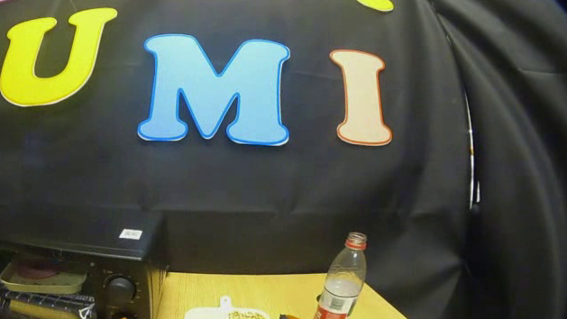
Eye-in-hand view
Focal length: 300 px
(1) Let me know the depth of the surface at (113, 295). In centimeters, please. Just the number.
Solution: 26
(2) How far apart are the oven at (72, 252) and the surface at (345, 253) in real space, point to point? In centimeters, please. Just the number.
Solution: 37
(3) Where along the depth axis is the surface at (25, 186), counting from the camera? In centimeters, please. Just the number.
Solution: 47
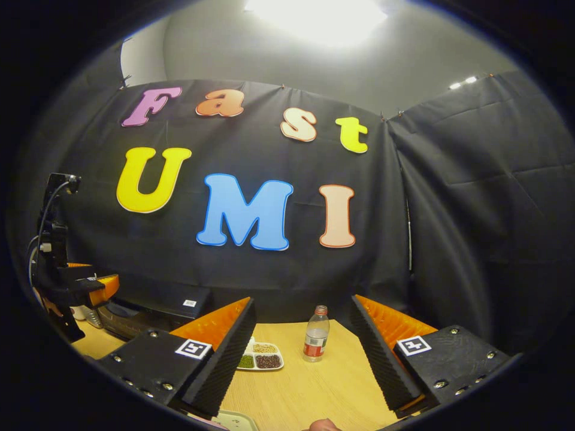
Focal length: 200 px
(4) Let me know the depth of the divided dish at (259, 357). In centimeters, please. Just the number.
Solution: 38
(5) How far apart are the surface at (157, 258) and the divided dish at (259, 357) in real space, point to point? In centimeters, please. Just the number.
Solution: 51
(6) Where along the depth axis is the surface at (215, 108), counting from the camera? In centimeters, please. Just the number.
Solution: 76
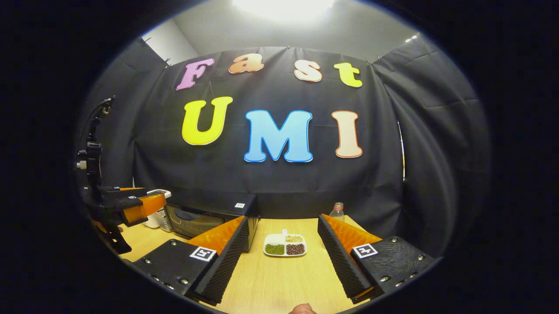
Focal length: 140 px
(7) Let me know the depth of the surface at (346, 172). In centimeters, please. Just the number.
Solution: 69
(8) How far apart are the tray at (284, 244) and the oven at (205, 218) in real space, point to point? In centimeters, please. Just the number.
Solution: 29
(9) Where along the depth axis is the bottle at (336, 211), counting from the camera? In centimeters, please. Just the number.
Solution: 40
